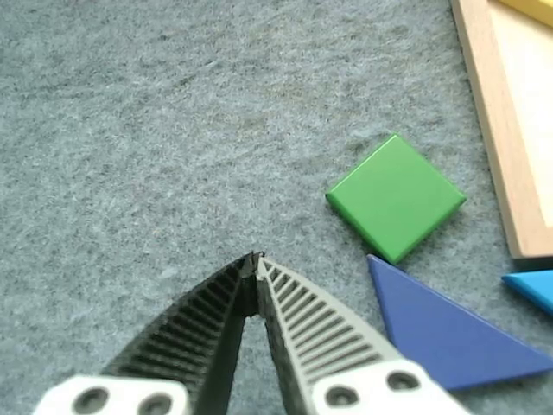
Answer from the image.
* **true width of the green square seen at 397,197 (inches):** 1.4
